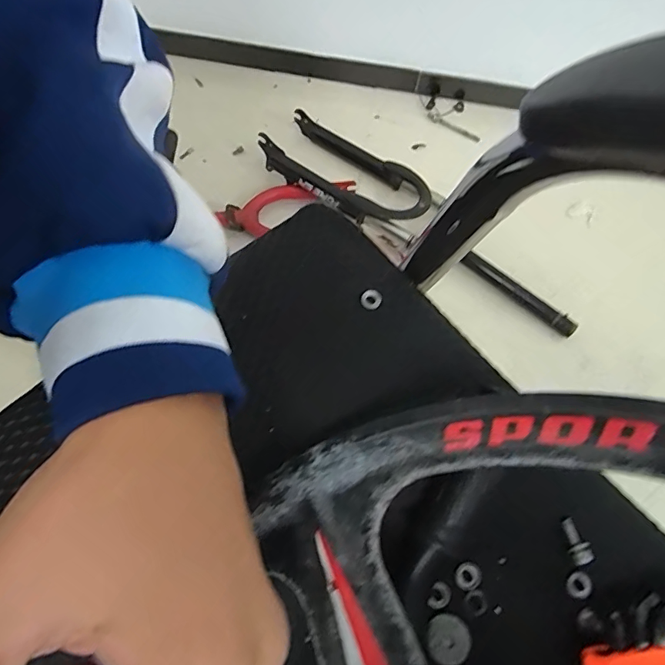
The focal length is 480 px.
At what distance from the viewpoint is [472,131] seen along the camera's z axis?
36.72 inches

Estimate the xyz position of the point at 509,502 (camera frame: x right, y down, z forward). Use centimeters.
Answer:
(9.6, 9.2, 26.0)

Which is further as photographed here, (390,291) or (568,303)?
(568,303)

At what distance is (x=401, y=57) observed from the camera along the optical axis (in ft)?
2.988

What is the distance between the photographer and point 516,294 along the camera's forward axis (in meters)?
0.798

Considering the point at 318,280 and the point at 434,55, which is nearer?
the point at 318,280

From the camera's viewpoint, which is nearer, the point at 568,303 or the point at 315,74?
the point at 568,303

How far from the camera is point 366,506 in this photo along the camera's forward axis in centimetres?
22.5

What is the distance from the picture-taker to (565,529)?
255mm

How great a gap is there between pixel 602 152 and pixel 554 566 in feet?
0.684

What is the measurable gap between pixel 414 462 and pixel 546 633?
4.39 inches

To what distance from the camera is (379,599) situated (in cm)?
19.7

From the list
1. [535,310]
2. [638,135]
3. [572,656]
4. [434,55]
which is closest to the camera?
[638,135]

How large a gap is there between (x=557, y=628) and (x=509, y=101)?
93.8 centimetres

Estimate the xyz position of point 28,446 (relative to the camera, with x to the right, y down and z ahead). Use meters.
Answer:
(-0.162, 0.061, 0.255)

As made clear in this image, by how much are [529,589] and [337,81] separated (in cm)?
94.8

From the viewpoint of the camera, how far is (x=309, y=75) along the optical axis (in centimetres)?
95.5

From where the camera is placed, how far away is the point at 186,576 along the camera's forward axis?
0.418ft

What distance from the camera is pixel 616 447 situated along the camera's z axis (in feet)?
0.658

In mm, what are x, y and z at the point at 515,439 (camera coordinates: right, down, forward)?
(83, 49, 218)

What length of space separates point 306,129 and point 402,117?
0.195 m

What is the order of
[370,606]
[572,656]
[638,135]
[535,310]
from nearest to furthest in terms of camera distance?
[638,135]
[370,606]
[572,656]
[535,310]
